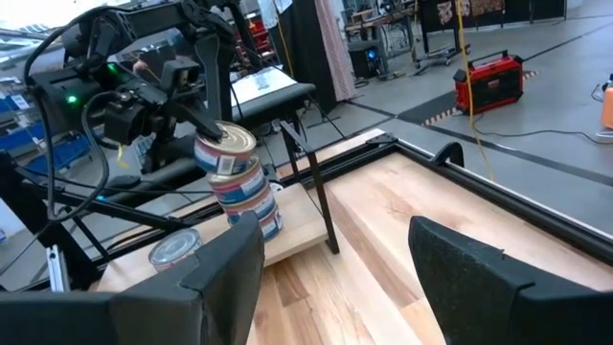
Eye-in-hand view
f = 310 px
whats the distance to the tin near <222, 156> from the gripper fingers
[A] 34.3 cm [B] 58.4 cm [C] 99.2 cm [D] 168.6 cm
A
